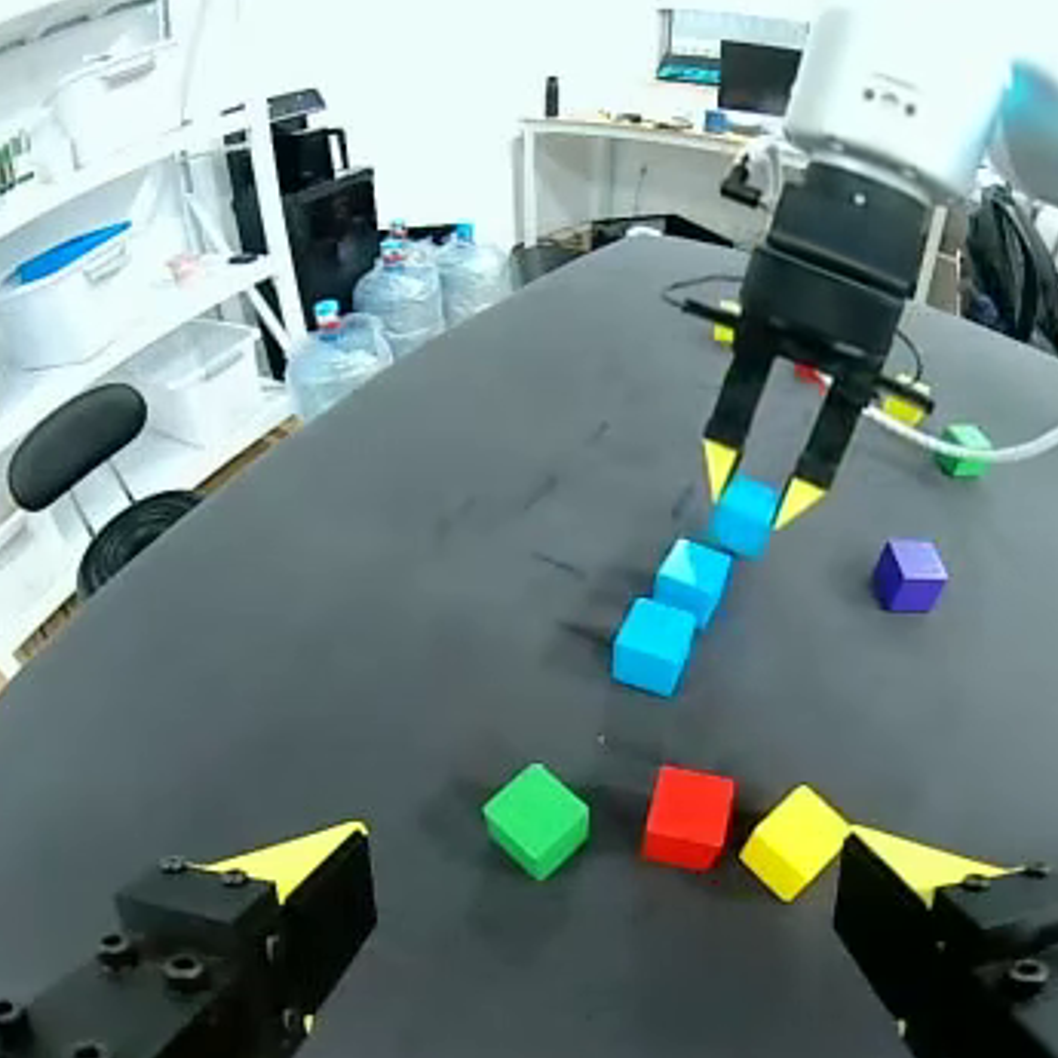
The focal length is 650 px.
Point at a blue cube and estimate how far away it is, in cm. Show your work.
Position in the image: (651, 645)
Edge pixels: (638, 686), (665, 604)
Apparent span = sqrt((665 - 638)**2 + (686 - 604)**2) = 86 px
Real span ~ 4.0 cm
Distance from the camera = focal length * real span / apparent span = 650 * 4.0 / 86 = 30.2 cm
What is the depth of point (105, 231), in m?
0.96
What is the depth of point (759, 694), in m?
0.31
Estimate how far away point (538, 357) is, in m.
0.54
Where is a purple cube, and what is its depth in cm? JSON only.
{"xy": [912, 571], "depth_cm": 32.6}
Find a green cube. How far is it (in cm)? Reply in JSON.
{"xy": [535, 817], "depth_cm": 23.3}
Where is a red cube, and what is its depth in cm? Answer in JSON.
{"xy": [691, 801], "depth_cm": 23.9}
